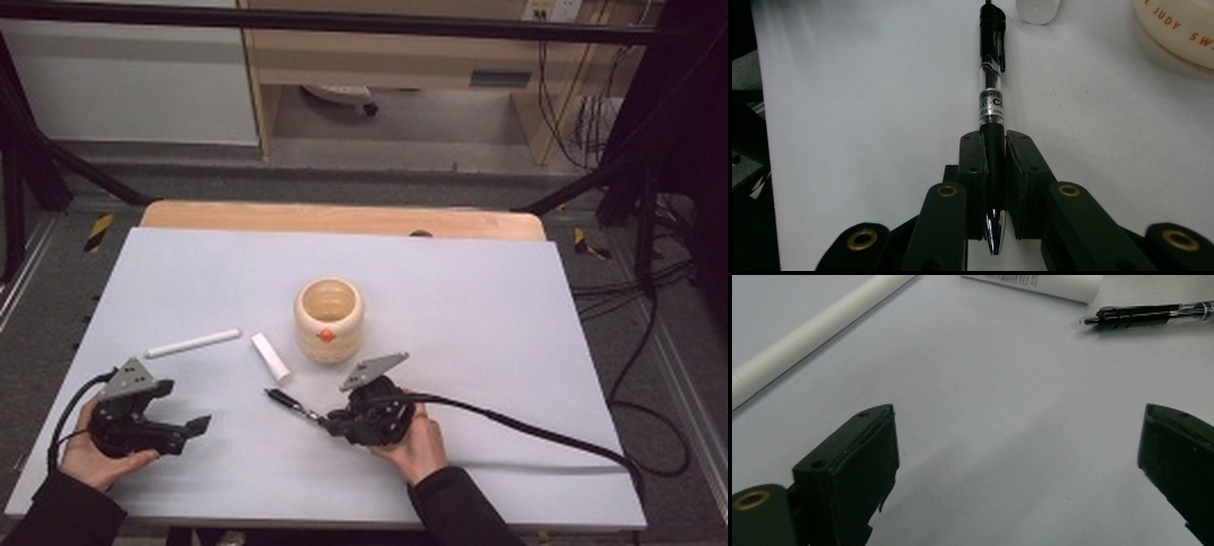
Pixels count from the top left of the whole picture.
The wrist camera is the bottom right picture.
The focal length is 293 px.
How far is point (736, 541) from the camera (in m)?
0.05
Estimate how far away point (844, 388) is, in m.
0.14
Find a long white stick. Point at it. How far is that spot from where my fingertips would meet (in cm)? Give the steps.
Where the fingertips would meet: pixel (1011, 421), depth ≈ 11.4 cm
Long white stick: pixel (802, 341), depth ≈ 14.4 cm
Ahead = object depth - fingertip depth = 14.4 - 11.4 = 3.0 cm
Right of the fingertips ≈ -10.1 cm
Down from the fingertips ≈ -3.7 cm
Straight-line distance = √(ahead² + right² + down²) = √(3.0² + (-10.1)² + (-3.7)²) = 11.2 cm
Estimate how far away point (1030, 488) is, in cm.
12.6
